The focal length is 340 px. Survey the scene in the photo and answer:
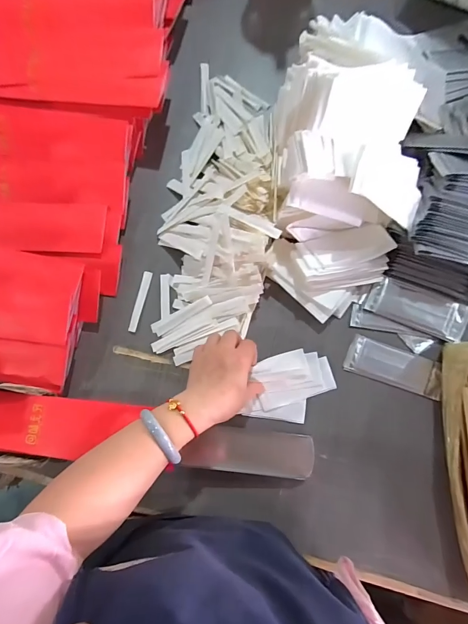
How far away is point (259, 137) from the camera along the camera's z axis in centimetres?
52.2

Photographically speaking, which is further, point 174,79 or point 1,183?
point 174,79

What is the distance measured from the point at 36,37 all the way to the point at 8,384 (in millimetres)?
509

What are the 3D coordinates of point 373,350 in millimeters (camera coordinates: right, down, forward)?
(179, 56, 466)

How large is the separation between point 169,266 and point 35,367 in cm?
23.6

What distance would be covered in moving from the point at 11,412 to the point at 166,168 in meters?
0.420

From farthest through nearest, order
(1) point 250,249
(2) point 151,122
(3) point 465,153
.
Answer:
1. (2) point 151,122
2. (3) point 465,153
3. (1) point 250,249

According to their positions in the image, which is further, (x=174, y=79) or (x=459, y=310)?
(x=174, y=79)

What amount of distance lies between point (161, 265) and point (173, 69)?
0.327 m

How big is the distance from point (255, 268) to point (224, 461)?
1.675 ft

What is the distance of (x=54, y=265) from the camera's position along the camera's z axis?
1.536 ft

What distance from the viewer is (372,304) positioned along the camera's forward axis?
476 mm

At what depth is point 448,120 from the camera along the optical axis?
537 millimetres

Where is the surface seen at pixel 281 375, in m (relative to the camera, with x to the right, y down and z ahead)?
(0.061, 0.089, 0.453)

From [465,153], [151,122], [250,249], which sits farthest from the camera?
[151,122]

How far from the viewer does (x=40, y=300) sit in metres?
0.443

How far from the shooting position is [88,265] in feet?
1.520

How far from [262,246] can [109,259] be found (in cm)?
21.6

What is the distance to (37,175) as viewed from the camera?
0.515 metres

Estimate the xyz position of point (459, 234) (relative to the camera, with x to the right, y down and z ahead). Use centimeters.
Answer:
(25.9, -8.4, 44.7)

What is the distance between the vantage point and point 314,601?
24.6 centimetres

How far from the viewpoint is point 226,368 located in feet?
1.243

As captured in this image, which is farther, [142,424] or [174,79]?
[174,79]
